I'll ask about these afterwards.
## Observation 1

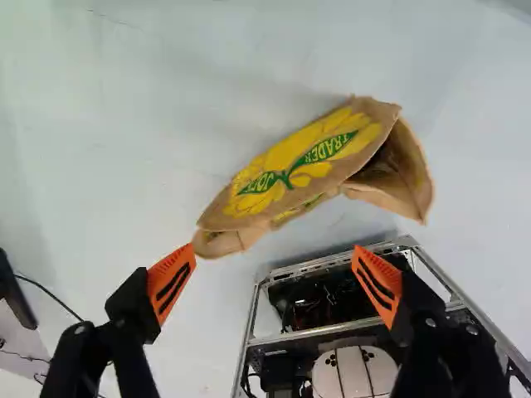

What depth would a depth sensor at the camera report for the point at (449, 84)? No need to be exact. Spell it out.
Twenty-one inches.
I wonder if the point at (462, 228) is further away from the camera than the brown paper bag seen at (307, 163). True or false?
True.
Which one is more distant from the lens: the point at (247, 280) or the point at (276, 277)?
The point at (247, 280).
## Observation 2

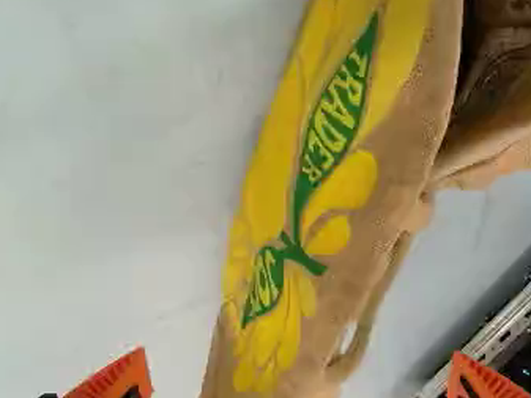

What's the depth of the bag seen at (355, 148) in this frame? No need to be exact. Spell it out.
Ten inches.
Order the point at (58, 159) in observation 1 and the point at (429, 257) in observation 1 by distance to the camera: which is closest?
The point at (429, 257) in observation 1.
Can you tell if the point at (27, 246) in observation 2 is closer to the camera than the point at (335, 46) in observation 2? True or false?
False.
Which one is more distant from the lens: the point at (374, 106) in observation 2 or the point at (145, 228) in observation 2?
The point at (145, 228) in observation 2.
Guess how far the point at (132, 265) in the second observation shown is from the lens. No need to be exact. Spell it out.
Twenty-two inches.
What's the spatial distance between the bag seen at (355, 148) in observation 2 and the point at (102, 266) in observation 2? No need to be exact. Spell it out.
Eighteen inches.
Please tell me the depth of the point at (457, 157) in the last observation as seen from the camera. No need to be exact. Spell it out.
Nine inches.
